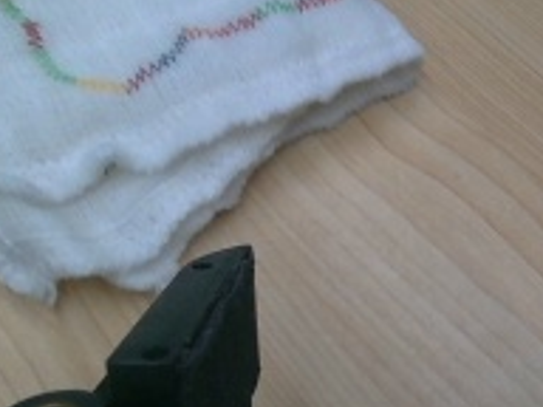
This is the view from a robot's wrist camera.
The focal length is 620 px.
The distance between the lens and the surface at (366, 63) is 7.4 in.
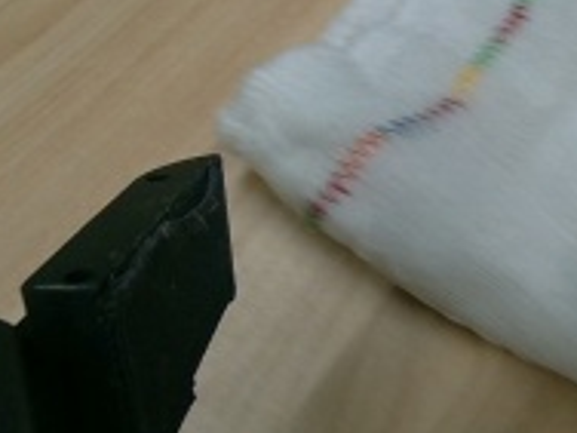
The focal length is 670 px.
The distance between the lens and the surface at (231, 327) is 5.4 in.
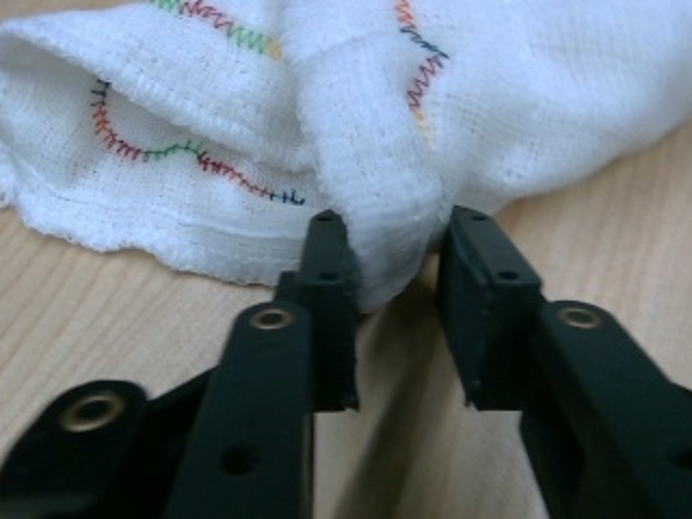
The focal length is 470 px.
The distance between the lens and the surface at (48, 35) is 3.9 in.
